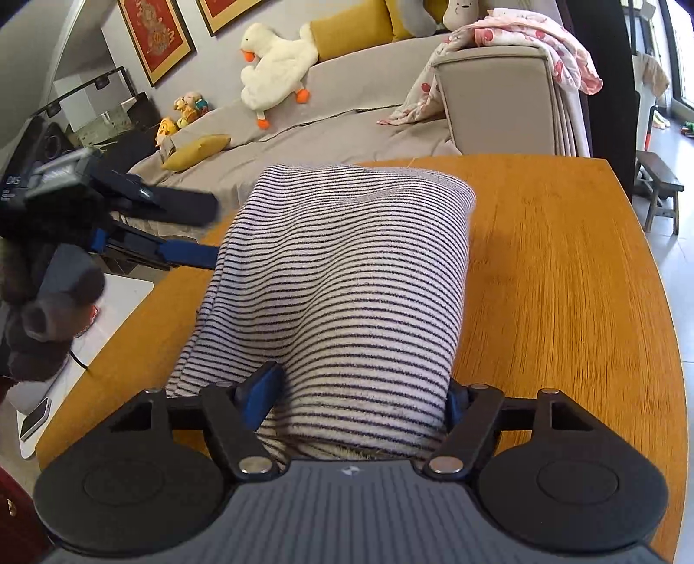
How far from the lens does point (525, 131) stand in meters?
0.527

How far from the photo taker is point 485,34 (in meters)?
0.493

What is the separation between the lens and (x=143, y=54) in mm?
1626

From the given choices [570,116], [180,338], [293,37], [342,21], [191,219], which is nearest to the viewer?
[191,219]

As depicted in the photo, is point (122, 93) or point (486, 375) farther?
point (122, 93)

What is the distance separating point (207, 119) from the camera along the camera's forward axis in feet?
5.492

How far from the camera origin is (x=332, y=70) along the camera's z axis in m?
1.178

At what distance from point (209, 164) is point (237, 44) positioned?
84.0cm

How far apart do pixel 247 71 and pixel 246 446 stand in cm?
199.1

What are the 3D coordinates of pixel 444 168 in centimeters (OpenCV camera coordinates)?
(11.6, -15.6, 36.7)

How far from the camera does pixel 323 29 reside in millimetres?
1149

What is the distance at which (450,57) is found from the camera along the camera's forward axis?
0.510 meters

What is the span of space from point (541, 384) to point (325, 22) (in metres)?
1.688

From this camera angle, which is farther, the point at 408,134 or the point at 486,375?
the point at 408,134

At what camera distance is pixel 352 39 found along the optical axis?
3.679ft

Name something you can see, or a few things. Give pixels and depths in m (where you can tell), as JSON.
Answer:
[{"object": "grey sofa", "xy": [498, 99], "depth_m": 0.509}, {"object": "wooden table", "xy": [564, 304], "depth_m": 0.174}, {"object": "stool", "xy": [659, 182]}]

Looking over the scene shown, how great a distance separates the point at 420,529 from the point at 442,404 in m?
0.064

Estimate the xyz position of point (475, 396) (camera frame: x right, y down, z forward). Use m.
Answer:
(0.037, 0.030, 0.088)
